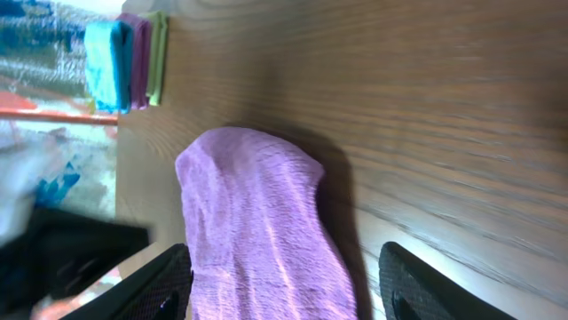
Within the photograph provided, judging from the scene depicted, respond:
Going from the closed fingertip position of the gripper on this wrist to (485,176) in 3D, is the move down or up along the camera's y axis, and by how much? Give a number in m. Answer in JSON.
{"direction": "up", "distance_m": 0.027}

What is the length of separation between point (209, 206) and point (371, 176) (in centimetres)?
21.2

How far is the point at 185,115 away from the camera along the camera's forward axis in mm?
416

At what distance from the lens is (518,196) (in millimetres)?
116

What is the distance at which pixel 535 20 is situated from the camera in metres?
0.112

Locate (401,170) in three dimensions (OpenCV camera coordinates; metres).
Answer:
(0.065, 0.006, 0.156)

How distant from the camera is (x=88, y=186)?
1.121 metres

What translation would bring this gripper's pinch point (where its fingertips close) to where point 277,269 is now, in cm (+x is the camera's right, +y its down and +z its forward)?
(-0.3, 5.5, 13.7)

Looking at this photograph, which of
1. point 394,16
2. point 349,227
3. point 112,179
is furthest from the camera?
point 112,179

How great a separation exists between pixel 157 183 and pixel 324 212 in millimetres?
429

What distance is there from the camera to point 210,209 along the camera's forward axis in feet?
1.073

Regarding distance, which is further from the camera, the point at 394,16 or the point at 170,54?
the point at 170,54

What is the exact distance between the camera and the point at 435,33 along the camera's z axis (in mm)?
141

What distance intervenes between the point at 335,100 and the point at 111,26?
1.414ft

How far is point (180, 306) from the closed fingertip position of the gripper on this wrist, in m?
0.033

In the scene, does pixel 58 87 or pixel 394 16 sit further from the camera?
pixel 58 87

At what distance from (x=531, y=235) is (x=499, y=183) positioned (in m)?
0.022

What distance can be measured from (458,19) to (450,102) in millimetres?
39

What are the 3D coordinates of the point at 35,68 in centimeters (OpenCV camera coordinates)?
(-81.1, -29.5, 93.9)

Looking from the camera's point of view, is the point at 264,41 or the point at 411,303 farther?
the point at 264,41

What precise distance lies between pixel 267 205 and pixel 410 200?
11.7 centimetres

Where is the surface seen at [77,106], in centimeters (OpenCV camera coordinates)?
(-73.7, -18.9, 103.2)

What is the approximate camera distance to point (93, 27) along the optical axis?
47.9 cm

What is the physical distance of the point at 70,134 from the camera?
1.045 metres

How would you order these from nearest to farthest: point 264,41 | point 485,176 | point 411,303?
1. point 411,303
2. point 485,176
3. point 264,41

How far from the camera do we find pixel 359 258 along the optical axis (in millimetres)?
178

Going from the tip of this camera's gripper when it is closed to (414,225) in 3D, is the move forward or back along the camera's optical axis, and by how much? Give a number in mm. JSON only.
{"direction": "forward", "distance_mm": 55}
